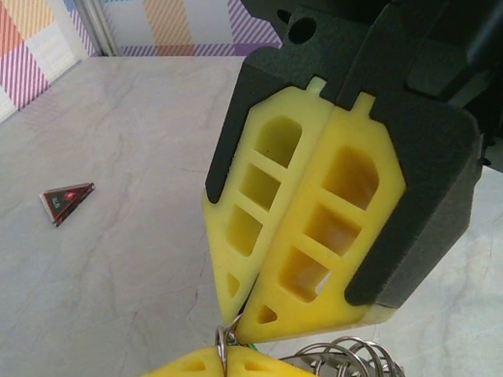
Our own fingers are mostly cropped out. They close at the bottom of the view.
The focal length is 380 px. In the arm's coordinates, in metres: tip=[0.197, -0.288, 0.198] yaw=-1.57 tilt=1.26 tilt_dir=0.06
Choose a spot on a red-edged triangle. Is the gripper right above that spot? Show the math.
Red-edged triangle: at (67, 200)
Going straight down, the gripper lands: below the image
Offset right in the image ≈ -0.215 m
Offset up in the image ≈ 0.292 m
Image right, in the arm's axes = (cos(yaw), sin(yaw)) = (cos(-1.57), sin(-1.57)) = (0.001, -1.000)
Image up, in the arm's axes = (-sin(yaw), cos(yaw)) = (1.000, 0.001)
Move = offset right * image right + offset up * image up = -0.215 * (0.001, -1.000) + 0.292 * (1.000, 0.001) = (0.292, 0.215) m
New position = tip + move = (0.197, -0.288) + (0.292, 0.215) = (0.489, -0.073) m
Distance to move = sqrt(0.292^2 + 0.215^2) = 0.363 m
Lined up (within 0.02 m)? 0.363 >= 0.02, so no
